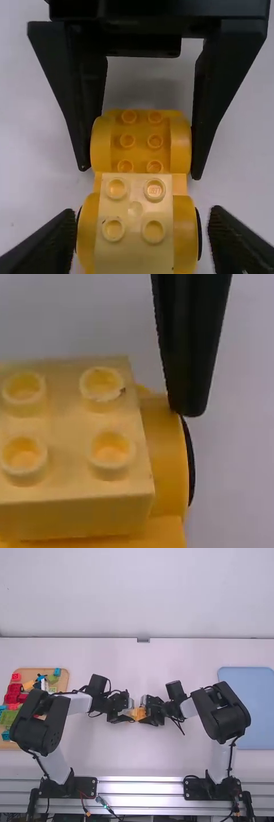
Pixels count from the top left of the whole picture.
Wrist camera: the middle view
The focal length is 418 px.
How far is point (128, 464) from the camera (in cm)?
7.9
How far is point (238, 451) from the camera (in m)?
0.126
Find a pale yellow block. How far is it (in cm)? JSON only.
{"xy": [68, 432], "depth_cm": 8.5}
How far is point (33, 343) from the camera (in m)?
0.158
